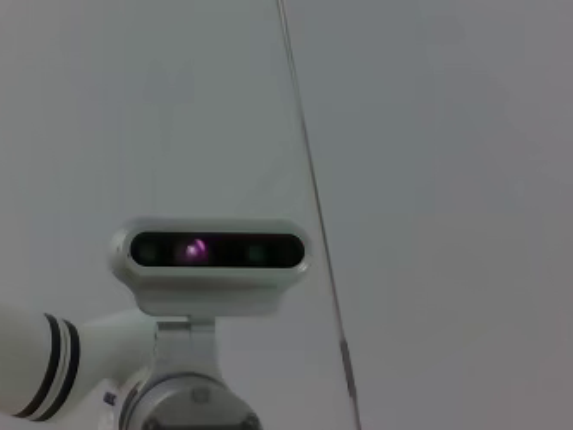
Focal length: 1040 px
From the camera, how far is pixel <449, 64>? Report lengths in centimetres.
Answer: 76.3
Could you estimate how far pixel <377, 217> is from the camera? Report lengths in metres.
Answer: 0.767
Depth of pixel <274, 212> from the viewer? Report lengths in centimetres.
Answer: 75.8
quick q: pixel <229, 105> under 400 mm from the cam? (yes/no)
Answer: No.
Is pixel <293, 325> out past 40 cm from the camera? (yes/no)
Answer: Yes.
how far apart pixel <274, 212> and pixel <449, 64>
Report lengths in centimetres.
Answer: 16.6
